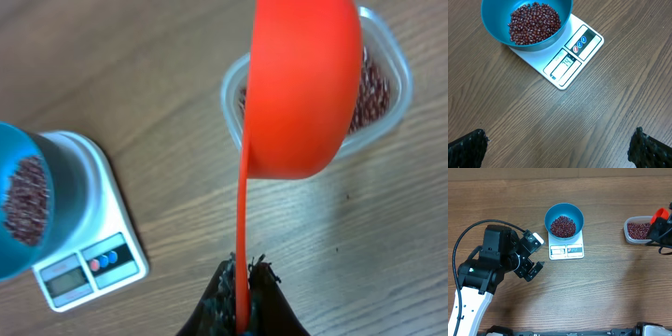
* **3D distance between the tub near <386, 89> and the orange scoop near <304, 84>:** 22.2 centimeters
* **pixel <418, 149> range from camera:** 29.0 centimeters
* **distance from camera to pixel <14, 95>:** 47.6 centimeters
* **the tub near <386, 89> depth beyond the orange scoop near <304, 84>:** 17.7 centimeters
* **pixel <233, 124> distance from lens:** 28.1 centimeters
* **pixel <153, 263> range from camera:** 38.8 centimeters
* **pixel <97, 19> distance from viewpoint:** 43.0 centimeters
